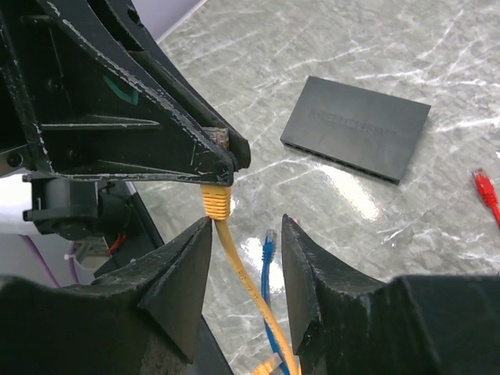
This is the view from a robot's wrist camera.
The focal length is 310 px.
Q1. How far would the fingers have to move in a straight line to touch the red plug seen at (485, 187) in centimetres? Return JSON.
A1. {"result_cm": 31.5}

